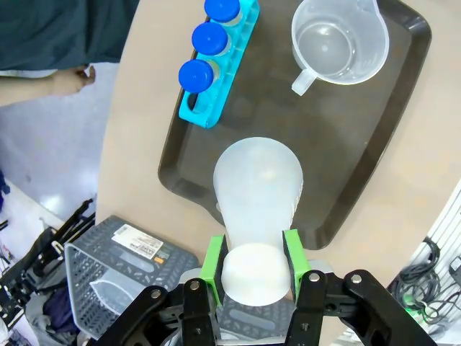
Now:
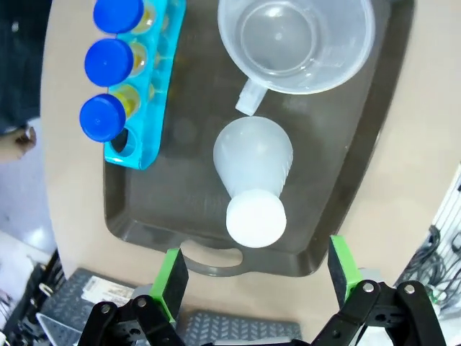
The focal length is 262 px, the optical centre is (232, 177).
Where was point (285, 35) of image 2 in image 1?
[329, 49]
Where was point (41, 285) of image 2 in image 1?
[54, 243]
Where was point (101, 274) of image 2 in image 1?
[133, 223]
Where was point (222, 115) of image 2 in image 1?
[273, 100]
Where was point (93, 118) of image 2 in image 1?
[190, 74]
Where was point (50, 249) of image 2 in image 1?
[64, 215]
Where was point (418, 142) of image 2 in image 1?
[423, 152]
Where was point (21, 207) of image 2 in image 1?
[46, 170]
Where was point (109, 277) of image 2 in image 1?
[139, 228]
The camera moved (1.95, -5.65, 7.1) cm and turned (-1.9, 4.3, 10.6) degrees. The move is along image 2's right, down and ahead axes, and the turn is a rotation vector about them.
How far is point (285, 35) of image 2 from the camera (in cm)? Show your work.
Same point in image 1: (329, 49)
Lens distortion: too large to triangulate
Estimated depth ≈ 23.0 cm
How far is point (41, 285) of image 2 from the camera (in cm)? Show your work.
Same point in image 1: (54, 243)
Lens distortion: too large to triangulate
Estimated depth ≈ 86.1 cm
